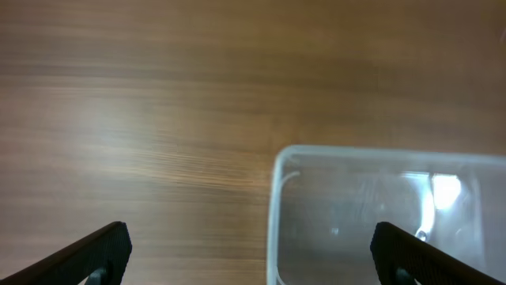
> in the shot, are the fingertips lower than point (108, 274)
No.
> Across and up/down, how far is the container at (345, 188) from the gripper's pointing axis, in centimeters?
It's 12 centimeters to the right and 13 centimeters down.
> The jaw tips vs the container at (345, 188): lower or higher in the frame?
In the frame, the jaw tips appear lower than the container at (345, 188).
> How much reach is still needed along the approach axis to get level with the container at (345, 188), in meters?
Roughly 0.21 meters.
